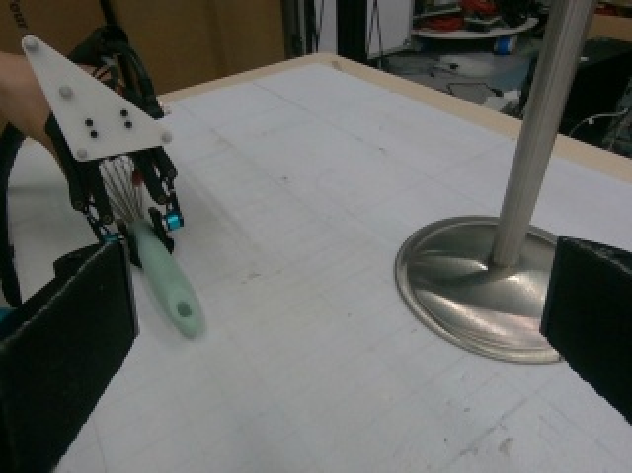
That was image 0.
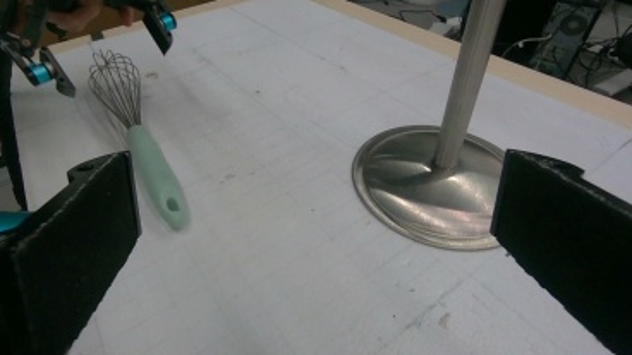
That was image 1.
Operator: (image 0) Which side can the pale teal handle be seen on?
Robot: Left.
